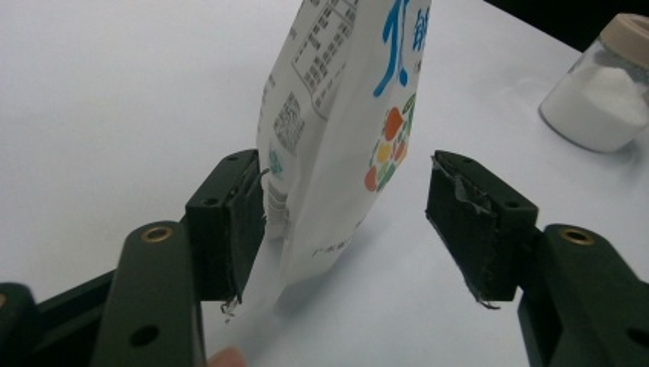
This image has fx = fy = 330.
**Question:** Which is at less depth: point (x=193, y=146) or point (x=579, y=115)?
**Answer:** point (x=193, y=146)

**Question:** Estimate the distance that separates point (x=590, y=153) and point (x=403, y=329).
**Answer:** about 27.2 centimeters

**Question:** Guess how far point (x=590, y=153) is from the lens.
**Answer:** about 30.1 centimeters

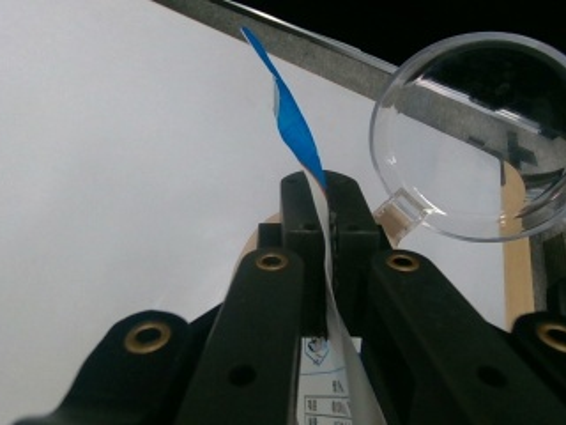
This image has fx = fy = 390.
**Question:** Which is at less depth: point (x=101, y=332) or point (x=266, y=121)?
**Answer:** point (x=101, y=332)

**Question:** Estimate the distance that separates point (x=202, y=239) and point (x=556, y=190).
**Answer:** about 19.4 centimeters

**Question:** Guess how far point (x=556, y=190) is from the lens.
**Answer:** about 13.7 centimeters

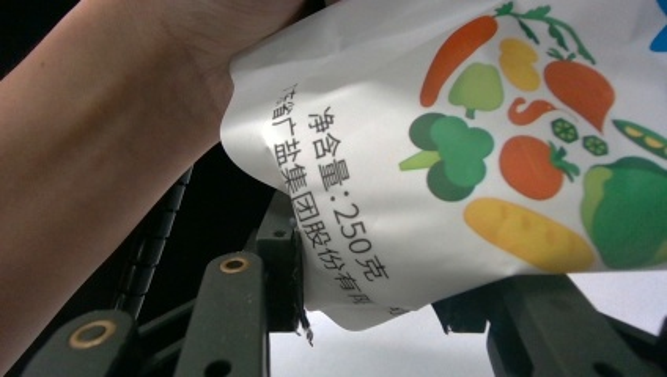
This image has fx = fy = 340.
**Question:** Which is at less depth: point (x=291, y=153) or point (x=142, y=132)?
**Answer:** point (x=291, y=153)

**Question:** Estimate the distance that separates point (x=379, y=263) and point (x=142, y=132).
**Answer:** about 11.5 centimeters

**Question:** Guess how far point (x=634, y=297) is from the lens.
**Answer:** about 16.7 centimeters

